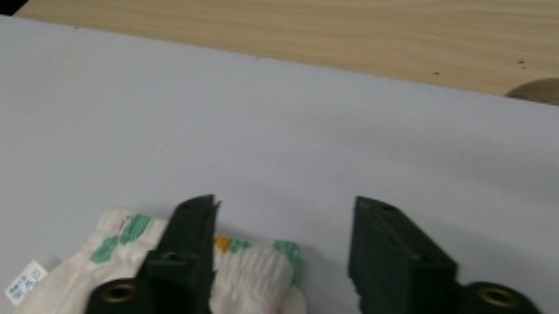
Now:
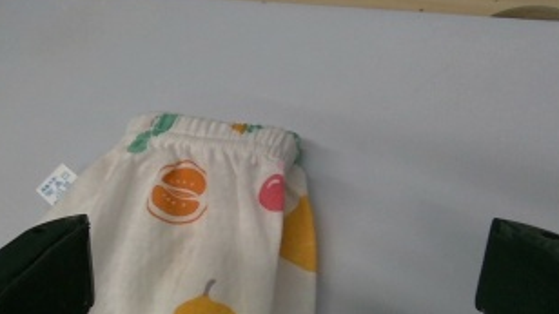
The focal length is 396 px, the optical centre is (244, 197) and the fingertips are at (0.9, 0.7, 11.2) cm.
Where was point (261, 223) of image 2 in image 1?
out of view
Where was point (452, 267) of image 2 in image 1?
out of view
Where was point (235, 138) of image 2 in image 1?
[215, 261]
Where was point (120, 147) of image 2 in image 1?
[86, 251]
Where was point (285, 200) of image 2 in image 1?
out of view
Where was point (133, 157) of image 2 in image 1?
[95, 270]
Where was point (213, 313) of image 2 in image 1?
out of view
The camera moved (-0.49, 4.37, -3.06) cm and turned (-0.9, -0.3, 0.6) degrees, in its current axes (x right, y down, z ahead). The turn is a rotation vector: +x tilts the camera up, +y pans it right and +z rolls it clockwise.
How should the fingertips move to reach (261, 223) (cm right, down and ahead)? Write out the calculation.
Match in image 1: out of view, so can't triangulate
Depth by eye ≈ 14.7 cm
Right of the camera = (x - centre x) * depth / focal length = (261 - 244) * 14.7 / 396 = 0.6 cm
Down from the camera = (y - centre y) * depth / focal length = (223 - 197) * 14.7 / 396 = 1.0 cm
Offset = (right, down, depth) - fingertips = (0.6, 1.0, 14.7) - (0.9, 0.7, 11.2) = (-0.3, 0.3, 3.5) cm
Is that point where the fingertips would close? no
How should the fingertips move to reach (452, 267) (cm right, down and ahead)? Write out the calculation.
Match in image 1: out of view, so can't triangulate
Depth by eye ≈ 13.6 cm
Right of the camera = (x - centre x) * depth / focal length = (452 - 244) * 13.6 / 396 = 7.1 cm
Down from the camera = (y - centre y) * depth / focal length = (267 - 197) * 13.6 / 396 = 2.4 cm
Offset = (right, down, depth) - fingertips = (7.1, 2.4, 13.6) - (0.9, 0.7, 11.2) = (6.2, 1.7, 2.4) cm
Is that point where the fingertips would close? no
